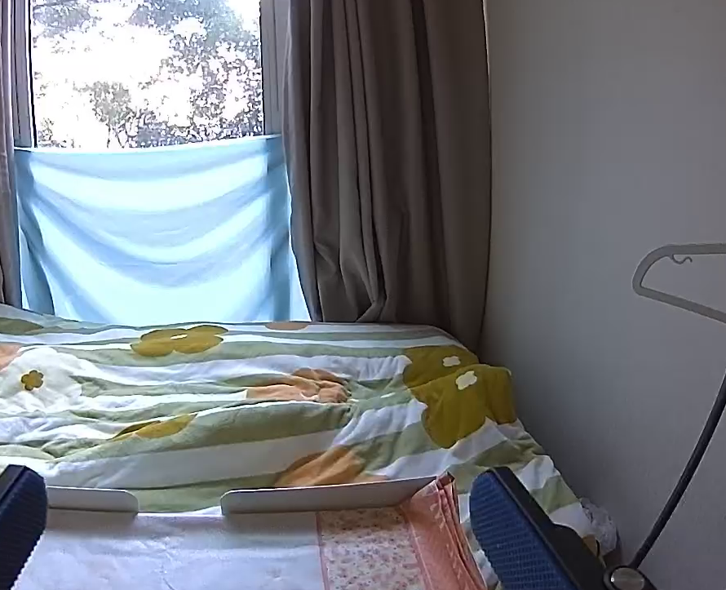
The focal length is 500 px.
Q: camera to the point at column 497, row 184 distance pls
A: approx. 1.49m
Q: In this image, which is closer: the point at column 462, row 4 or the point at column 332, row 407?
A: the point at column 332, row 407
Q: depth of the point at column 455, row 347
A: approx. 1.41m
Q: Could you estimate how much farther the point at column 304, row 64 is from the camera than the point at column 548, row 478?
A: approx. 0.55m
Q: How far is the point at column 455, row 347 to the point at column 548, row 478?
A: approx. 0.59m
